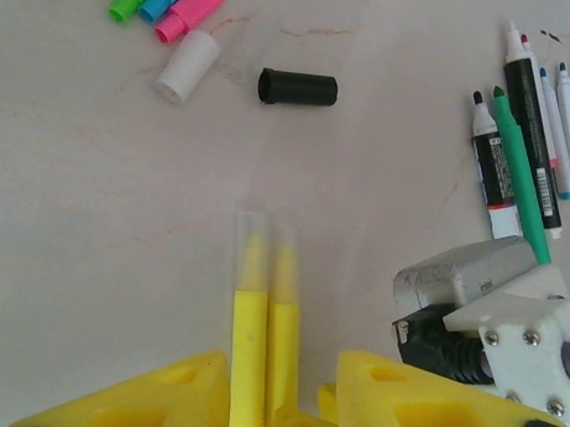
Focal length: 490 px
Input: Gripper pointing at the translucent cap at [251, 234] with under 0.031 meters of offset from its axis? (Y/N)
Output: N
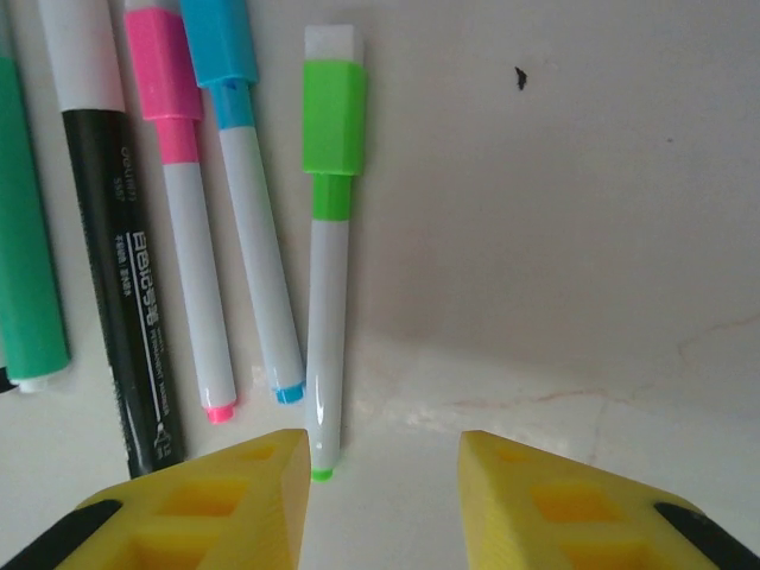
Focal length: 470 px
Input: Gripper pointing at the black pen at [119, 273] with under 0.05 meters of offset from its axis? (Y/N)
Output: N
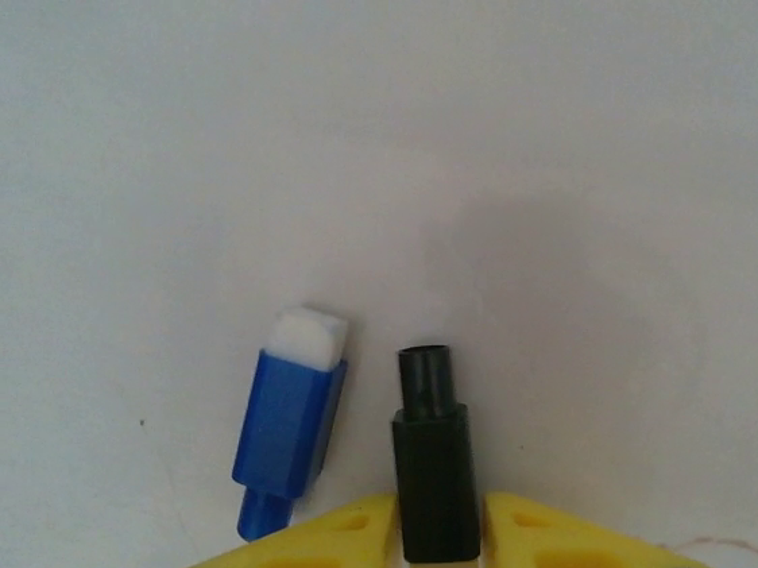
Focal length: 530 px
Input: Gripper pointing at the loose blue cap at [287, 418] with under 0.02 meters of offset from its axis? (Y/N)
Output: N
